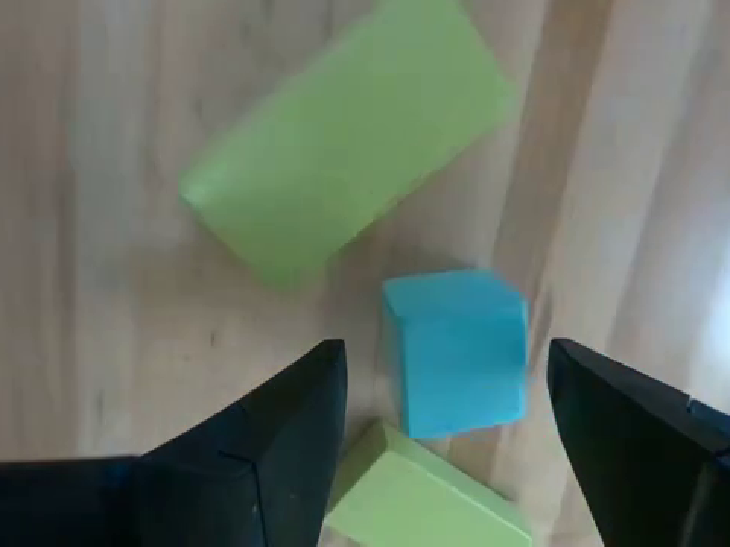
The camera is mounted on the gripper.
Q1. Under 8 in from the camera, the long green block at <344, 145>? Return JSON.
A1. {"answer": true}

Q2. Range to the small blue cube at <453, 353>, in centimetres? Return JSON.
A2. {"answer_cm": 10.3}

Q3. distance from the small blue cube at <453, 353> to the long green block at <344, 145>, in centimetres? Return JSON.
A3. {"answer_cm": 4.8}

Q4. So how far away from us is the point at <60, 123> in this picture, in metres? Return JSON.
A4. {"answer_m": 0.111}

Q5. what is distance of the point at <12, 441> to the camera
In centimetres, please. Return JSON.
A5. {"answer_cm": 13.0}

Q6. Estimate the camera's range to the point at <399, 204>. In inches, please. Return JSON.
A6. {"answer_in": 4.9}

